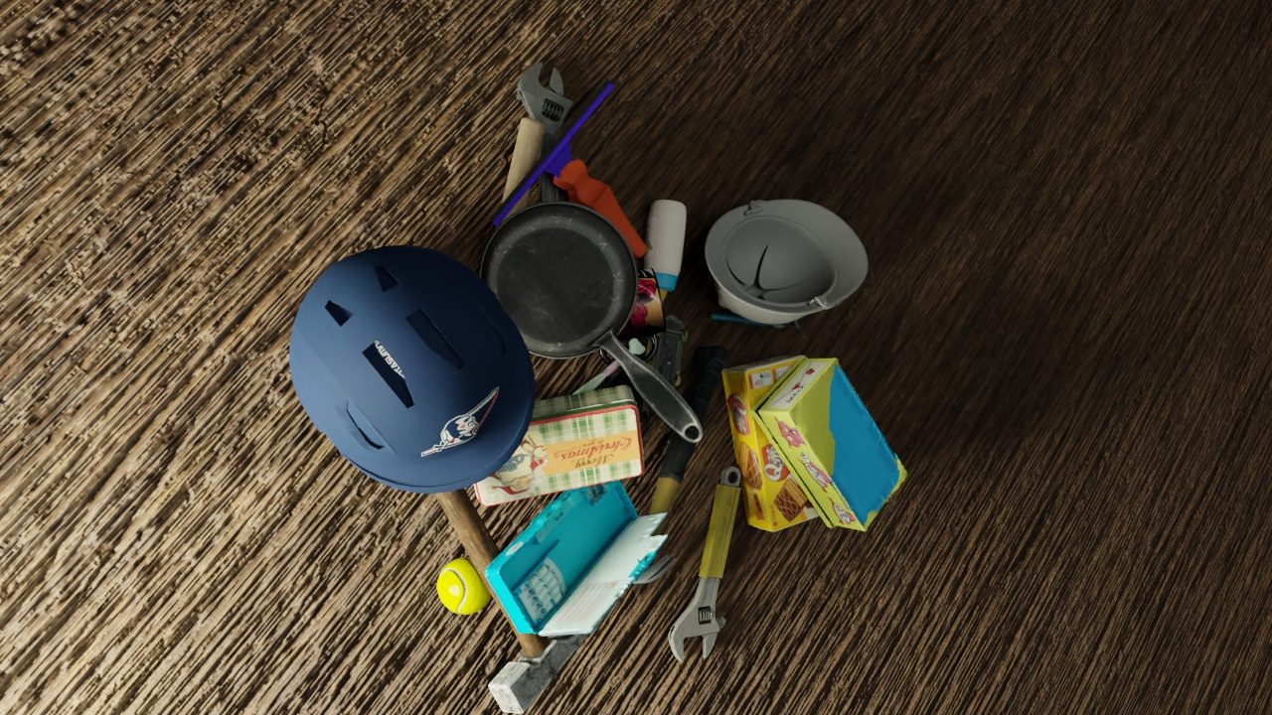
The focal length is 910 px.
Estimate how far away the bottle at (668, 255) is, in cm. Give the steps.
Edge pixels: (673, 200), (661, 298)
True size across the view ≈ 13.1 cm
Size in the image = sqrt((673 - 661)^2 + (298 - 200)^2) = 99 px
Distance from the camera = focal length * true size / size in the image = 910 * 13.1 / 99 = 120.4 cm
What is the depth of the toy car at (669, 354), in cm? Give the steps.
Edge pixels: (674, 316), (664, 379)
True size across the view ≈ 8.5 cm
Size in the image = sqrt((674 - 664)^2 + (379 - 316)^2) = 64 px
Distance from the camera = focal length * true size / size in the image = 910 * 8.5 / 64 = 120.9 cm
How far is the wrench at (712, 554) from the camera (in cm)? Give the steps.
Edge pixels: (739, 472), (677, 660)
True size across the view ≈ 27.4 cm
Size in the image = sqrt((739 - 677)^2 + (660 - 472)^2) = 198 px
Distance from the camera = focal length * true size / size in the image = 910 * 27.4 / 198 = 125.9 cm
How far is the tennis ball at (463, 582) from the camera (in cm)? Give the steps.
Edge pixels: (445, 564), (475, 613)
True size across the view ≈ 6.7 cm
Size in the image = sqrt((475 - 445)^2 + (613 - 564)^2) = 57 px
Distance from the camera = focal length * true size / size in the image = 910 * 6.7 / 57 = 107.0 cm
